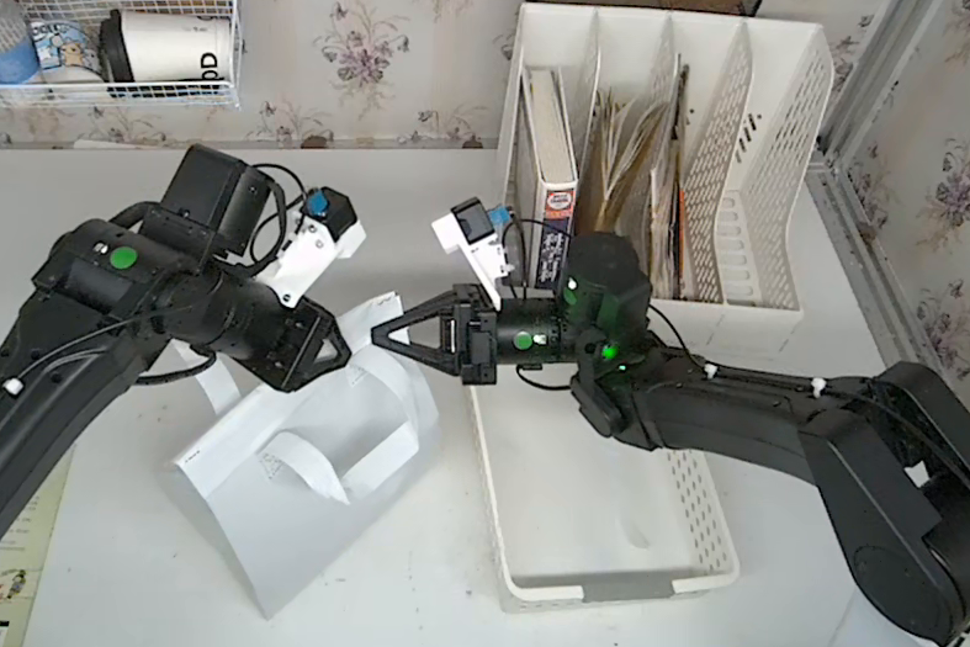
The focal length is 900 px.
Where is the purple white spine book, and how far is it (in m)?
(549, 121), 0.908 m
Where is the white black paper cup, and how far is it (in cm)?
(160, 46), 94.1 cm
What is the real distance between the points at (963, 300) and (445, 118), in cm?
66.2
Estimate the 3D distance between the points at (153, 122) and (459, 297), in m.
0.652
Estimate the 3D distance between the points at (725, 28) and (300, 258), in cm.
59.0
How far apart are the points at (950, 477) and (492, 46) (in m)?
0.771
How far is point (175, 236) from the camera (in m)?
0.570
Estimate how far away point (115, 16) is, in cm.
94.0
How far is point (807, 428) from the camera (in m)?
0.513
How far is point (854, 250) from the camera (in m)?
1.144
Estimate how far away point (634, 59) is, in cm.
102.2
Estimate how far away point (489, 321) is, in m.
0.717
